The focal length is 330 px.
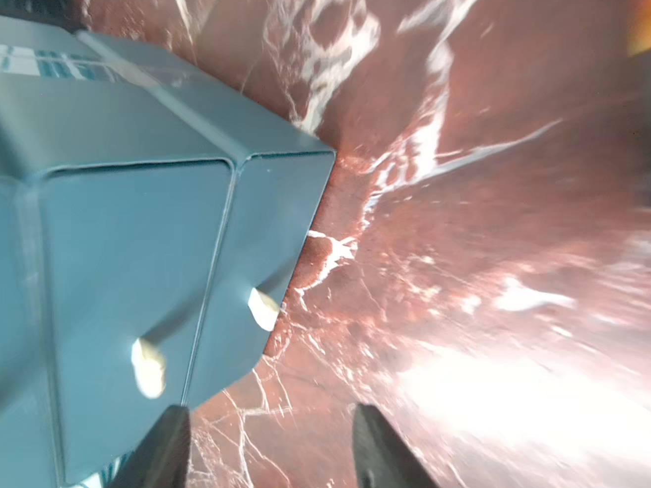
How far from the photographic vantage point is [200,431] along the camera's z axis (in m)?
0.389

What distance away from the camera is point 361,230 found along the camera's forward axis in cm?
20.1

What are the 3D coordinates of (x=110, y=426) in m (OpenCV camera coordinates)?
(-0.111, 0.088, 0.160)

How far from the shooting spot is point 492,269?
16.6 cm

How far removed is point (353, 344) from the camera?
0.222m

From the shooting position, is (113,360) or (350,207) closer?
(113,360)

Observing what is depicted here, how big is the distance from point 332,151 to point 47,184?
141 millimetres

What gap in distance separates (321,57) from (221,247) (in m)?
0.118

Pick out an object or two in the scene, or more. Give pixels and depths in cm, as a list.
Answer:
- drawer fronts [131,269]: 11.9 cm

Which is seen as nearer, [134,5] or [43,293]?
[43,293]

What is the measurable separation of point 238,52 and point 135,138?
0.147 metres

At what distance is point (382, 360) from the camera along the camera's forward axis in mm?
211

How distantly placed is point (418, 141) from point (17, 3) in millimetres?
592

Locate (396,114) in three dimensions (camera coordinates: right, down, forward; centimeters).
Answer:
(3.4, -6.1, 17.4)

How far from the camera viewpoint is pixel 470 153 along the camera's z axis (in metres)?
0.160

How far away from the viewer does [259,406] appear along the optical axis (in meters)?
0.303

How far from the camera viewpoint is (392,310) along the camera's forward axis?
0.200 metres
